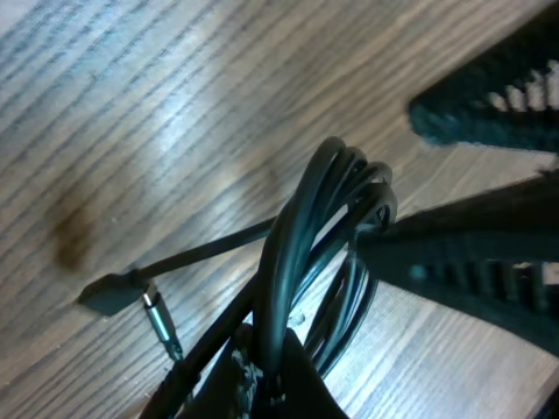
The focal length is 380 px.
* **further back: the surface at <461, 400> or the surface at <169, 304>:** The surface at <461, 400>.
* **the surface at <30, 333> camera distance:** 16.0 cm.
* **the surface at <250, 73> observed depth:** 17.9 cm.
